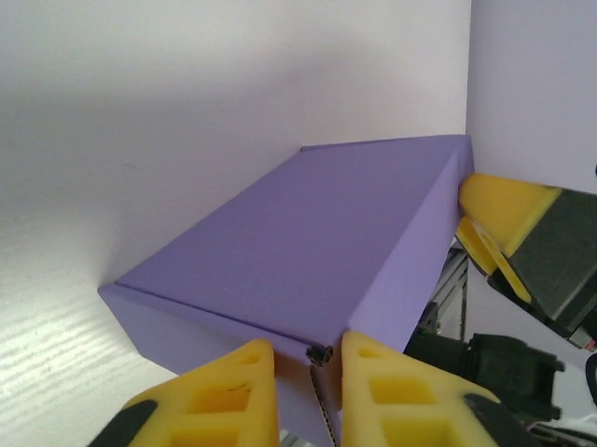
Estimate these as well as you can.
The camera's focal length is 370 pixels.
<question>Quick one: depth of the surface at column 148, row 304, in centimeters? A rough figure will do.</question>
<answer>About 12 cm</answer>
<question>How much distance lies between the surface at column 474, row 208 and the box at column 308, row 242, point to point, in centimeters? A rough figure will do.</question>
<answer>About 10 cm</answer>
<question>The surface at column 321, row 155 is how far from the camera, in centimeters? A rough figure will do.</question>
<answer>About 21 cm</answer>
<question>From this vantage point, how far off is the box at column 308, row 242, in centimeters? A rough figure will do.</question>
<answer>About 13 cm</answer>
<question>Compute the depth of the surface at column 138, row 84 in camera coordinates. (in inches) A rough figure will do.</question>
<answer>About 5 in</answer>
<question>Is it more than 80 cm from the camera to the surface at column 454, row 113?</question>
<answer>No</answer>
